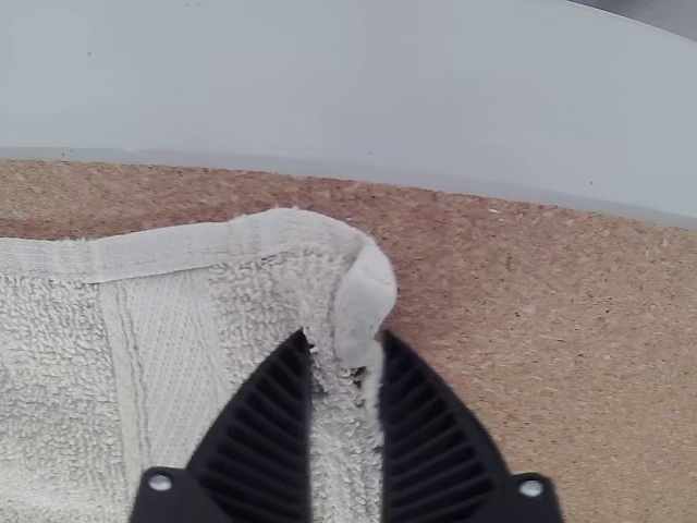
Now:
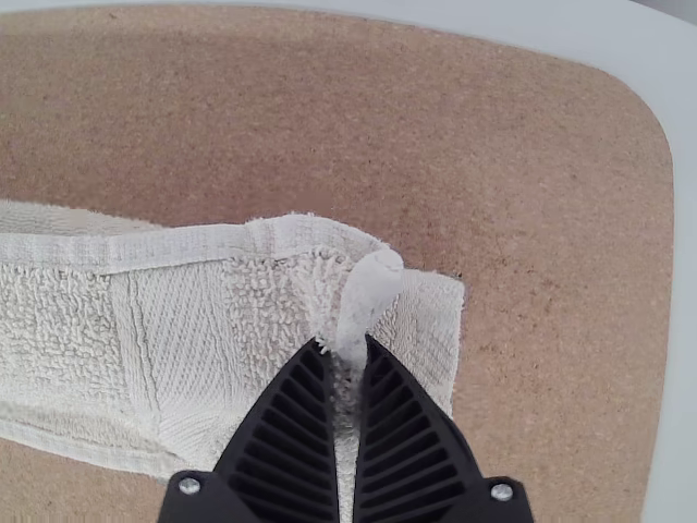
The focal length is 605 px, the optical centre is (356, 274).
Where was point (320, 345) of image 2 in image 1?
moved
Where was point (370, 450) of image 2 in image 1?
on the gripper
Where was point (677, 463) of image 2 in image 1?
out of view
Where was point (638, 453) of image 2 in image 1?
out of view
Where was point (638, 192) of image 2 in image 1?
out of view
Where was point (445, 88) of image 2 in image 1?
[581, 346]
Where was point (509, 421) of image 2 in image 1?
out of view
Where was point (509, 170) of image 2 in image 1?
[652, 469]
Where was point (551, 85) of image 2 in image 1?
out of view
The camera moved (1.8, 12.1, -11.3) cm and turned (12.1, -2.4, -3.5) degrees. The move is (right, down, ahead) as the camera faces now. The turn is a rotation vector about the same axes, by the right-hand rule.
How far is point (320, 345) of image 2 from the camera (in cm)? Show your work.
Same point in image 1: it moved, so can't triangulate
Depth: about 14.7 cm
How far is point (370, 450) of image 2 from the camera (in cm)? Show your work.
Same point in image 1: it moves with the camera, so can't triangulate
Depth: about 11.5 cm
